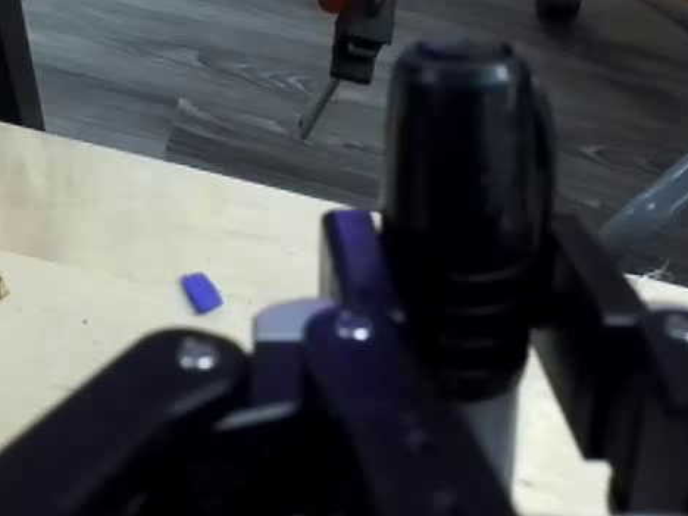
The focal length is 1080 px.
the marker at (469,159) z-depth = 14.7 centimetres
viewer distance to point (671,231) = 143.9 centimetres
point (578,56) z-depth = 148.1 centimetres
